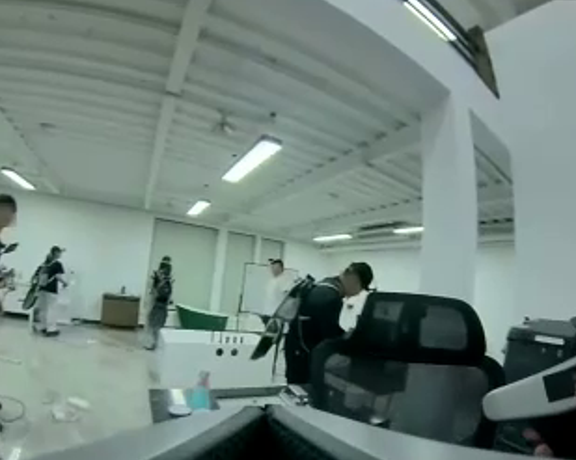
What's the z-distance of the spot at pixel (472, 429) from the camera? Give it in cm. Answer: 54.4
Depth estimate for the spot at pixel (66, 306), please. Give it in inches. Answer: 168.7
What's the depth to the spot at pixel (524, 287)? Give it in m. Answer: 1.829
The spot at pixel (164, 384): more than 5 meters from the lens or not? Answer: no
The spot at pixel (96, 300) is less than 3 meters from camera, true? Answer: no
